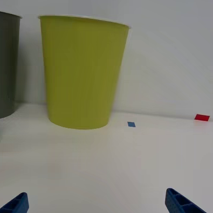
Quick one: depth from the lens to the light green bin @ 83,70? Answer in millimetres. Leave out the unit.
432

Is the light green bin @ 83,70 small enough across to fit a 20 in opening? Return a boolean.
true

